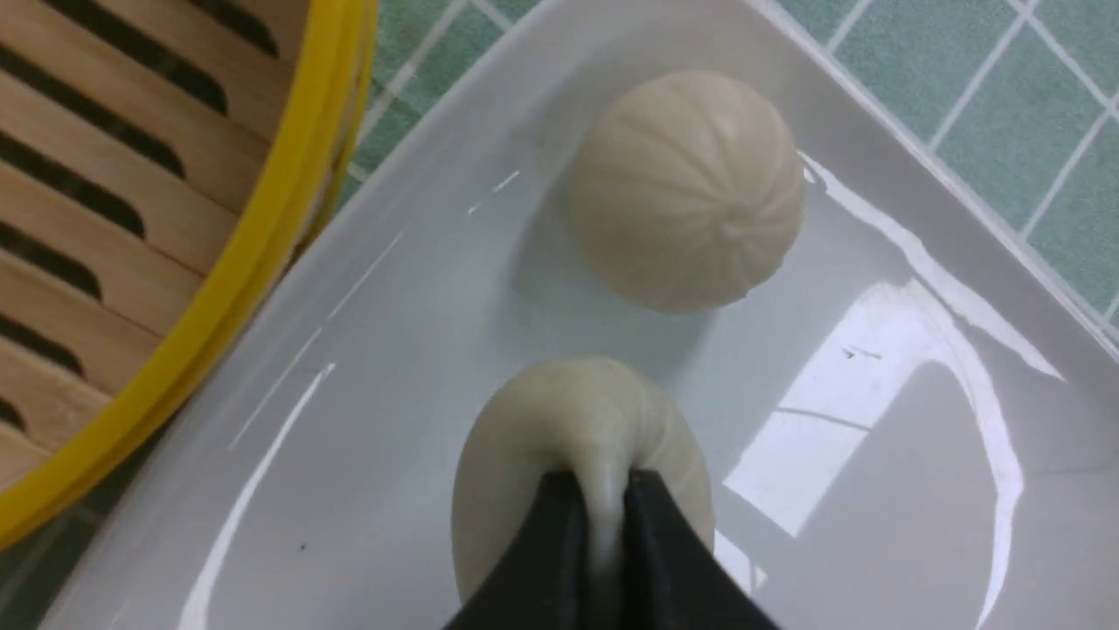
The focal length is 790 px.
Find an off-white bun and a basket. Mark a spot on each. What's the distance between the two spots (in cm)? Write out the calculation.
Off-white bun: pixel (685, 171), depth ~ 15.6 cm
Basket: pixel (184, 101), depth ~ 14.7 cm
Offset across the image ~ 9.5 cm
Depth offset = 15.6 - 14.7 = 0.9 cm
Total distance = sqrt(offset across the image**2 + depth offset**2) = sqrt(9.5**2 + 0.9**2) = 9.5 cm
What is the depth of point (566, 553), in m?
0.089
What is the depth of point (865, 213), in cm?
21.5
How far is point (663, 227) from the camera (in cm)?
15.8
